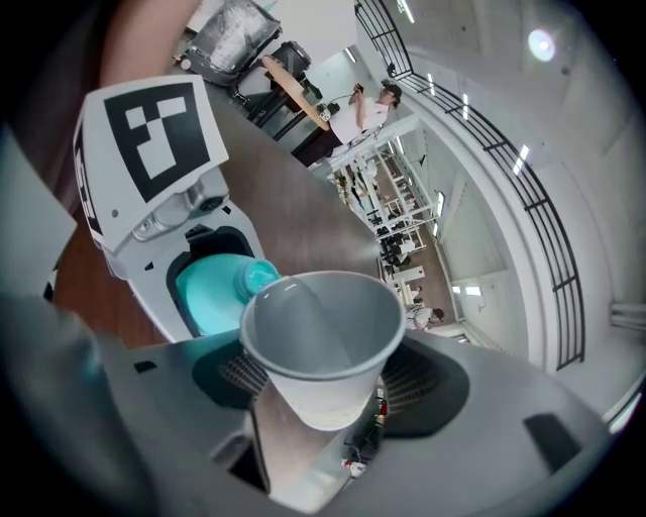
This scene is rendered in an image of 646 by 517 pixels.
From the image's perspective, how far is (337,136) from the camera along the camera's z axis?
4.875ft

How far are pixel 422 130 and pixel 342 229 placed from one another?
187.55 inches

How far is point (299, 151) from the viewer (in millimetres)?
1730

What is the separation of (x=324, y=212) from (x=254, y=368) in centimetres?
49.4

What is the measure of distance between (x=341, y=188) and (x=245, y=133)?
12.236 feet

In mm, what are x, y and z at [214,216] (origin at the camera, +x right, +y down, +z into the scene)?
(-95, -31, 112)

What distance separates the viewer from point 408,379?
8.9cm

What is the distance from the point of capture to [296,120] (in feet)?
4.766

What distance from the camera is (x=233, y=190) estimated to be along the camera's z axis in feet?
0.811

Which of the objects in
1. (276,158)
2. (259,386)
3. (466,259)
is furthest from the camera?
(466,259)

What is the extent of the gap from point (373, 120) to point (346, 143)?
1.495 ft

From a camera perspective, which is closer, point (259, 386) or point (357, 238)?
point (259, 386)

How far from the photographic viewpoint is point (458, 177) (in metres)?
2.317

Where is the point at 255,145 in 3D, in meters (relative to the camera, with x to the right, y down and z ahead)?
(-0.178, -0.275, 0.324)

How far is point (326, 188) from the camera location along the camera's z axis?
2.030 feet

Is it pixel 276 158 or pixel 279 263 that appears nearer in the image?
pixel 279 263

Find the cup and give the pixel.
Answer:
(314,327)

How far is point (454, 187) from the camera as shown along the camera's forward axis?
8.788 feet
